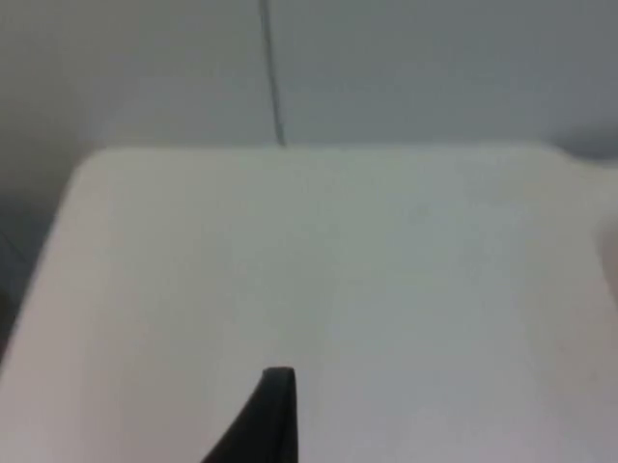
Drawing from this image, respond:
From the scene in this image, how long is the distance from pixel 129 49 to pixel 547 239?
0.416 metres

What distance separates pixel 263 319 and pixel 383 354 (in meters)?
0.107

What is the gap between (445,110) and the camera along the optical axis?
0.593 meters

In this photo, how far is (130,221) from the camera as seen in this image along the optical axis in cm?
58.5

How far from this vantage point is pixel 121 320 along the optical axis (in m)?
0.516

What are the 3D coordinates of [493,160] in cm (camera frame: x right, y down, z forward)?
(18.7, -8.4, 61.3)

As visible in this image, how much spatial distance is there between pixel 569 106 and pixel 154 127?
1.369ft

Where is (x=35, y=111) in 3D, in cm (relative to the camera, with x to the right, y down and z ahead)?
(-27.9, -13.2, 60.1)

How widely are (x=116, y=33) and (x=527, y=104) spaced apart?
1.277ft

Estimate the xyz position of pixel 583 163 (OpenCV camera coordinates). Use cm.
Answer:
(27.4, -8.0, 60.4)

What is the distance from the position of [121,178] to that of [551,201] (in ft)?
1.424

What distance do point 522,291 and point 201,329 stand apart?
27.9cm

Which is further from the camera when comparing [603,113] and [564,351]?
[603,113]

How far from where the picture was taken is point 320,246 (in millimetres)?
556

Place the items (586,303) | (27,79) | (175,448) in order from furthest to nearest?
(27,79)
(586,303)
(175,448)

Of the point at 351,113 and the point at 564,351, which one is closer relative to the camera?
the point at 564,351

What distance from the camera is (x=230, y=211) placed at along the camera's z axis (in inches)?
23.09

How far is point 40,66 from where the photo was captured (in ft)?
1.810

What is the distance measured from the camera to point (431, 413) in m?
0.454

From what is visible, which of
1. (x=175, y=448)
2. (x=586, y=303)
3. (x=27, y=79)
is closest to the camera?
(x=175, y=448)

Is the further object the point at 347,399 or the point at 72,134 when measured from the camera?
the point at 72,134

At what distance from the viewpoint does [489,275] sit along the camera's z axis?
527mm

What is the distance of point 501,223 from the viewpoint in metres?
0.562
